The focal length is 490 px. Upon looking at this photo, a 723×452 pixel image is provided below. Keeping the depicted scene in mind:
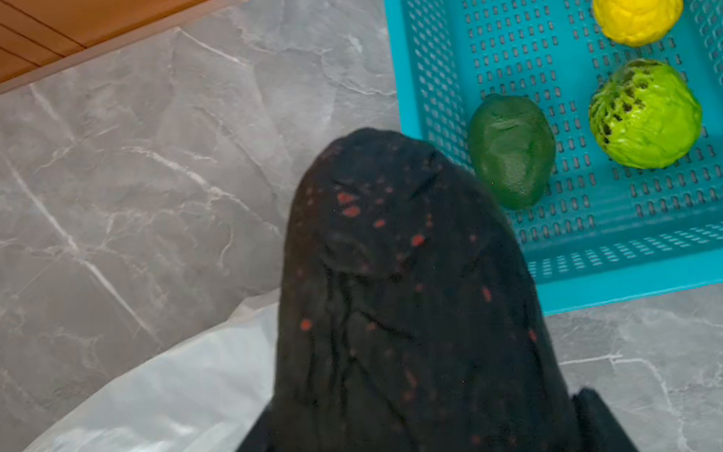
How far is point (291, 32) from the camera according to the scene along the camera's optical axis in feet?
1.668

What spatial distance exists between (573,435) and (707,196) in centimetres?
34.6

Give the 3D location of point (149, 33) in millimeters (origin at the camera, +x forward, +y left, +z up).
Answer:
(588, 243, 214)

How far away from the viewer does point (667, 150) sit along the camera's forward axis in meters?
0.299

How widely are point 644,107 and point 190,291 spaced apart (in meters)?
0.421

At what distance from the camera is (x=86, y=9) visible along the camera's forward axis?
593mm

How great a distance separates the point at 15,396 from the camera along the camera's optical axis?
1.848 feet

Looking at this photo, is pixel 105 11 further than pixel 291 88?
Yes

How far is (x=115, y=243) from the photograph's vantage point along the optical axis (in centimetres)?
54.9

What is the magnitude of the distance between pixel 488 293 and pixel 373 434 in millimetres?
24

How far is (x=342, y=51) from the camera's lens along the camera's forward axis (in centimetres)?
48.0

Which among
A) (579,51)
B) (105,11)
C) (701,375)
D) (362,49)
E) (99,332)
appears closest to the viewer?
(701,375)

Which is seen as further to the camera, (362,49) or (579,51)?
(362,49)

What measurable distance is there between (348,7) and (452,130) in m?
0.201

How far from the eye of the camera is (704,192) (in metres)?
0.329

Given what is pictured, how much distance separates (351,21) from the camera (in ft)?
1.578

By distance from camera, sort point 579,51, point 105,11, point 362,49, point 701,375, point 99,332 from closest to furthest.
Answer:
point 701,375 < point 579,51 < point 362,49 < point 99,332 < point 105,11

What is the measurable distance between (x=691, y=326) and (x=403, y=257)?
1.122 feet

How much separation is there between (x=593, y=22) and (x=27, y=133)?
64.2cm

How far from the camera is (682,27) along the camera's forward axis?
0.347 m

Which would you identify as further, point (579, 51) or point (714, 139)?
point (579, 51)

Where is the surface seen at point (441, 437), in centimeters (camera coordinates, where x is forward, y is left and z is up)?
(6.9, -1.1, -2.6)

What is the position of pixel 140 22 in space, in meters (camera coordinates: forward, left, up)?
(0.620, 0.269, 0.238)
